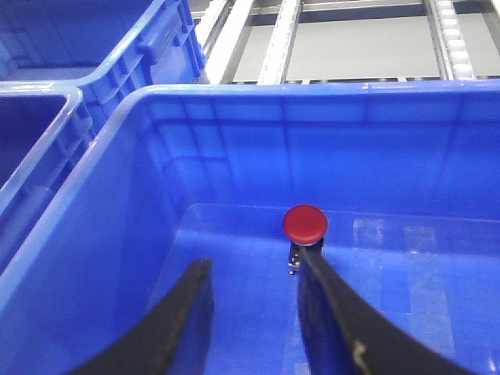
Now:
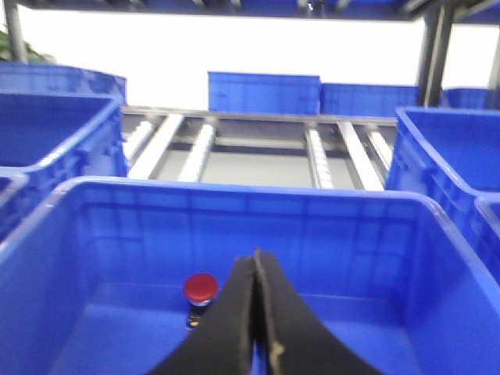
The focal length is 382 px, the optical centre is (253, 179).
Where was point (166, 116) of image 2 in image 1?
out of view
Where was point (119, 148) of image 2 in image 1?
[189, 33]
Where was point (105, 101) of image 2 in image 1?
out of view
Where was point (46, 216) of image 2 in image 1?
[107, 147]
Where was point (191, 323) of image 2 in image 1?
[294, 263]
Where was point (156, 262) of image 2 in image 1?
[247, 184]
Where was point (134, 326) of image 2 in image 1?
[230, 256]
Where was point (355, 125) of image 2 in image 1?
out of view
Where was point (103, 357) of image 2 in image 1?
hidden
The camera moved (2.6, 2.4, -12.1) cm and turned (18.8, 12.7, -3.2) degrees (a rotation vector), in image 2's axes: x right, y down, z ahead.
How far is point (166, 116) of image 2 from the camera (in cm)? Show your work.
In image 1: out of view, so can't triangulate
Estimated depth: about 102.1 cm
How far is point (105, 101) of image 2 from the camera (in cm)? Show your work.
In image 1: out of view, so can't triangulate
Estimated depth: about 70.3 cm
